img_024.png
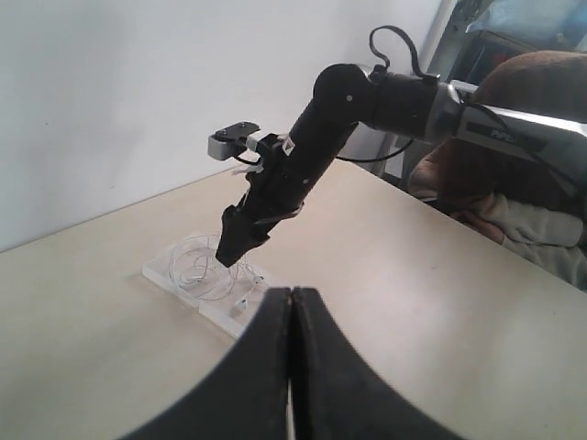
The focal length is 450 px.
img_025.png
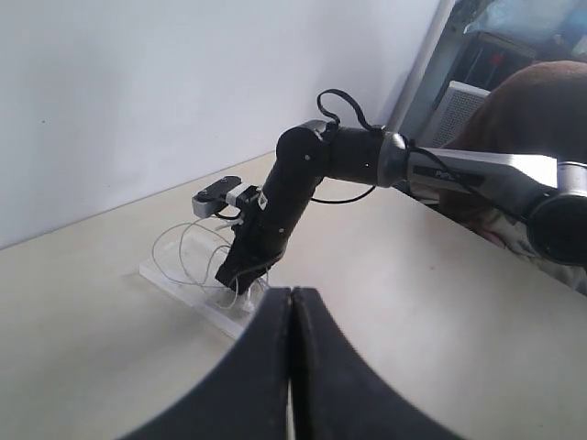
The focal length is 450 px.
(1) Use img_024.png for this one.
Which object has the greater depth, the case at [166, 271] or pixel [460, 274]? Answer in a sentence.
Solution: Out of the case at [166, 271] and pixel [460, 274], the one further from the camera is pixel [460, 274].
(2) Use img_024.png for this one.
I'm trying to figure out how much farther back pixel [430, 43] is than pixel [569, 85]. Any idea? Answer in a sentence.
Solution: From the camera, pixel [430, 43] is more distant than pixel [569, 85] by 55.4 cm.
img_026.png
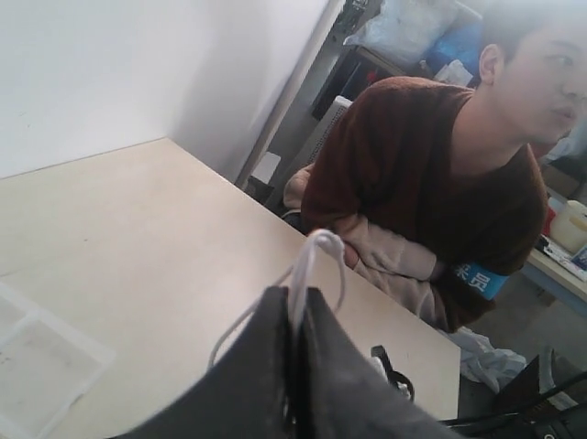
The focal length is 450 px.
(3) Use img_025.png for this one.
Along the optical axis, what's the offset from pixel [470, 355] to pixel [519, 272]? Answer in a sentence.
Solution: The depth gap between pixel [470, 355] and the farther pixel [519, 272] is 21.1 cm.
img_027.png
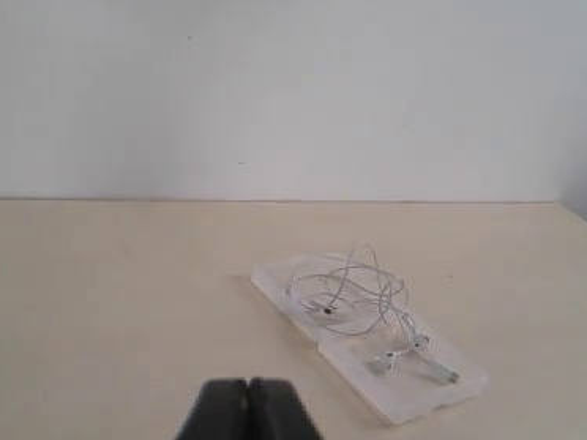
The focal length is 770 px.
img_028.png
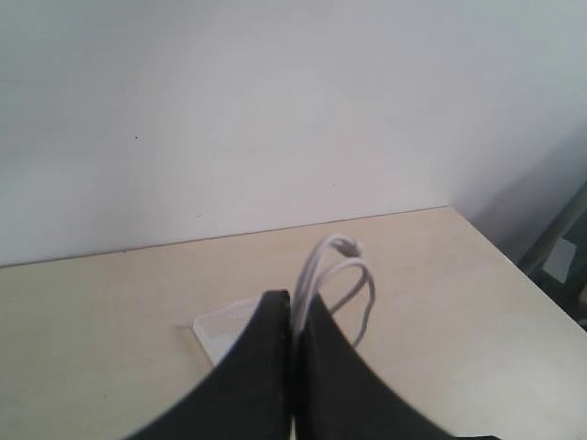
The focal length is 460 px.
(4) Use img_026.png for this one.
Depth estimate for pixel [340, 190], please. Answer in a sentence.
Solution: The camera sees pixel [340, 190] at a depth of 85.4 cm.
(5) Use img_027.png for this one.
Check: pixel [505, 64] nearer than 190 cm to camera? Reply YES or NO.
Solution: YES
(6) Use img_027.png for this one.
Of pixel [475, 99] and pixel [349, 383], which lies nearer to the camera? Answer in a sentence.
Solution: Looking at pixel [475, 99] and pixel [349, 383], the camera sits closer to pixel [349, 383].
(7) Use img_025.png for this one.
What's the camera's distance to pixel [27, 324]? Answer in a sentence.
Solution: From the lens, pixel [27, 324] is about 49.7 cm away.
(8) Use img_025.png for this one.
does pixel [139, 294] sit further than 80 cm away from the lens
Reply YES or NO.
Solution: NO
